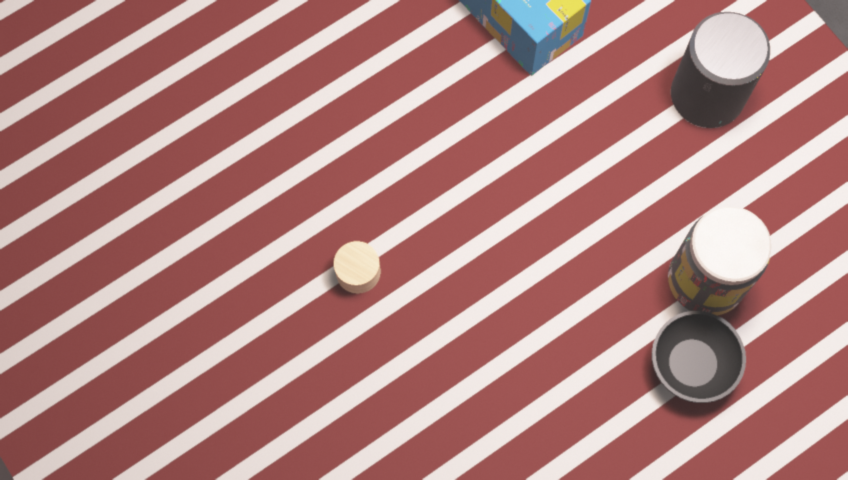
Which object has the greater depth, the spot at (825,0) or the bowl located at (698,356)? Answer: the spot at (825,0)
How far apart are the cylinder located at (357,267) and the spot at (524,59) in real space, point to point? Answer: 0.27 metres
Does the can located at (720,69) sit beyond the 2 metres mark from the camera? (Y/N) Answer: N
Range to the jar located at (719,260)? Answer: 1.14 metres
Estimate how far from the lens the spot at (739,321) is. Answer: 1.24 metres
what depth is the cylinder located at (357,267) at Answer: 1.23 metres
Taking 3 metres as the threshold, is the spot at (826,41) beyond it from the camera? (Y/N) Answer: N
